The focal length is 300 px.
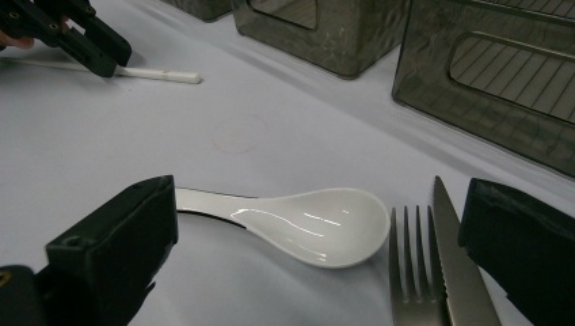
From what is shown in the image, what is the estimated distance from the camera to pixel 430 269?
0.437ft

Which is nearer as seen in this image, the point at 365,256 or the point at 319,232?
the point at 365,256

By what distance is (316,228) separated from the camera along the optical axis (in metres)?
0.154

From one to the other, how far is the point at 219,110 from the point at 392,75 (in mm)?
138

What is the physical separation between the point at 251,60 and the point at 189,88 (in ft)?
0.201

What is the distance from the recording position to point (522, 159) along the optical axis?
0.169 meters

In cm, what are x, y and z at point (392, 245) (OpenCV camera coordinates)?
(5.2, 4.0, 14.3)

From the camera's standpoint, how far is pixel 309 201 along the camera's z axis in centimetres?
15.4

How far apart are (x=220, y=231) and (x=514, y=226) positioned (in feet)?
0.427

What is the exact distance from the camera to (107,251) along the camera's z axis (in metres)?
0.058

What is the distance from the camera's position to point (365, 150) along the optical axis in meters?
0.186

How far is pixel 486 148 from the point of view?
17.6 centimetres

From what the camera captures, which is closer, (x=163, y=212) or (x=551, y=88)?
(x=163, y=212)

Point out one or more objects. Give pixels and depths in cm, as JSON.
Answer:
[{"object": "fork", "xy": [410, 270], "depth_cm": 13.4}, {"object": "white ceramic spoon", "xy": [319, 224], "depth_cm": 15.4}, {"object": "knife", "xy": [457, 270], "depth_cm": 13.0}]

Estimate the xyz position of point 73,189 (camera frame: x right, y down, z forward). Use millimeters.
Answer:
(-138, 17, 190)

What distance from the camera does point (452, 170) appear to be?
169 millimetres

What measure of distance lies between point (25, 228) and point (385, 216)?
205mm
